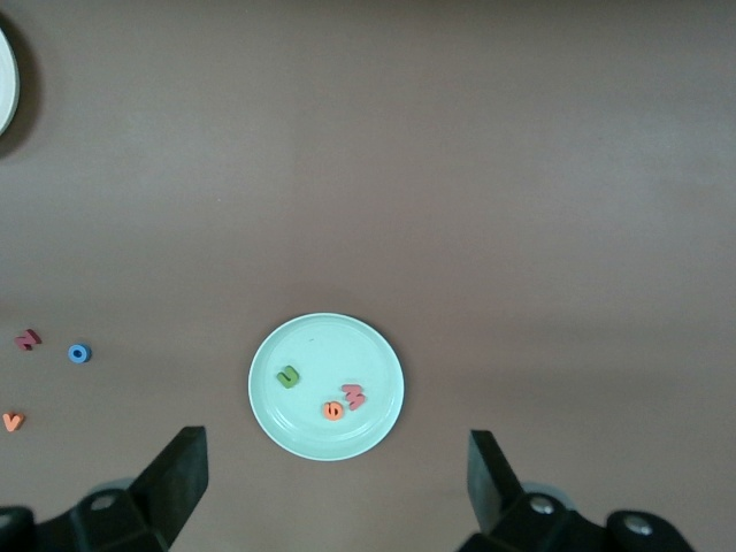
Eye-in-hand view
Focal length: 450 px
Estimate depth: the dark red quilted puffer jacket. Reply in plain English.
This image doesn't seem to have a dark red quilted puffer jacket in it.
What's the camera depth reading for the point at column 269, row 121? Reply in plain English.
From the lens, the point at column 269, row 121 is about 54.6 centimetres away.
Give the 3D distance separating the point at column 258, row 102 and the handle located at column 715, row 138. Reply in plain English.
No handle in view, so I can't say.
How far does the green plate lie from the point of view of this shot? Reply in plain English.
The camera sees the green plate at a depth of 57.6 centimetres.
